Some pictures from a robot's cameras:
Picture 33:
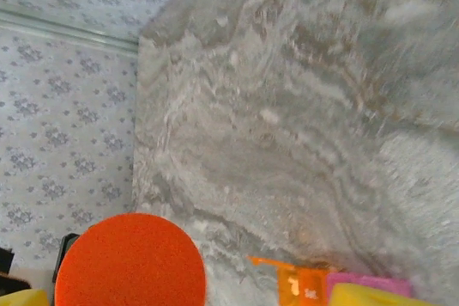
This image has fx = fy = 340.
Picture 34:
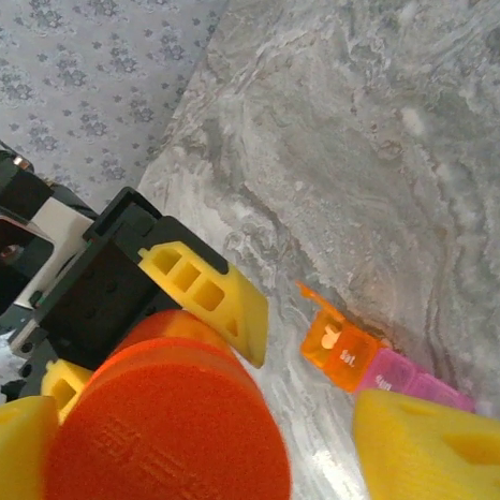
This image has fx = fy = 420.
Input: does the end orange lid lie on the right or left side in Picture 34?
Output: left
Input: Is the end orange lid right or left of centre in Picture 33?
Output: left
